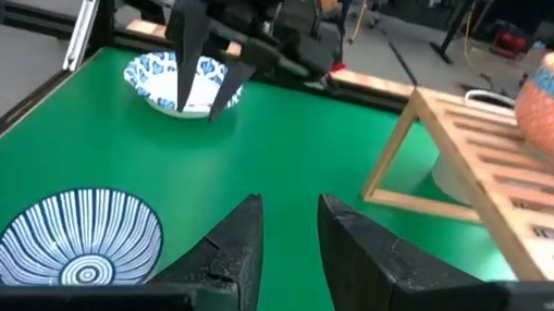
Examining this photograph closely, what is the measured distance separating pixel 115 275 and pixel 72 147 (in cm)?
20.3

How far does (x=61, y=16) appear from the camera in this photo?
685 mm

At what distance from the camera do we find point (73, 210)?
12.11 inches

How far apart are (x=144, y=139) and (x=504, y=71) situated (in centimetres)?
491.5

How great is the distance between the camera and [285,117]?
614mm

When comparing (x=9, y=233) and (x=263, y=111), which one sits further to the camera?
(x=263, y=111)

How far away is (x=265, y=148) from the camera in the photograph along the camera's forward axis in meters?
0.528

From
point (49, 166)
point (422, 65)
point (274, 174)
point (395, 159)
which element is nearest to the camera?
point (49, 166)

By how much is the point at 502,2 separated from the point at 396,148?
4.887 meters

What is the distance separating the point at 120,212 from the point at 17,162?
17.1cm

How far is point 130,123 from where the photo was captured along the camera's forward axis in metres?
0.496

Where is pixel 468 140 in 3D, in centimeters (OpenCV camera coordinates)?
(17.7, -1.4, 33.2)

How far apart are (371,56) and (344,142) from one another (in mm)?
3238

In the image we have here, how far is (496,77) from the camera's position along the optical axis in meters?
4.017

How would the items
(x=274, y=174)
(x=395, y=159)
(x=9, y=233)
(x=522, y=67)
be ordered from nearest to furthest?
(x=9, y=233), (x=274, y=174), (x=395, y=159), (x=522, y=67)

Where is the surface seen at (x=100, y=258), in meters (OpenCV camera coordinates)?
(-0.159, 0.093, 0.314)

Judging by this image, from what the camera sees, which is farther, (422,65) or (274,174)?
(422,65)

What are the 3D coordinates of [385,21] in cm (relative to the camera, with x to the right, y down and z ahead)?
(138.0, -171.1, 454.4)

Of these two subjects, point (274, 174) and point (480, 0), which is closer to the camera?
point (274, 174)

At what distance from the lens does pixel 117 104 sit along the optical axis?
0.524 m

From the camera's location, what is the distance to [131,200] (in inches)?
12.50

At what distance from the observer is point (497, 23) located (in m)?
4.361

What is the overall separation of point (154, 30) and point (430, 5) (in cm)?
448.6
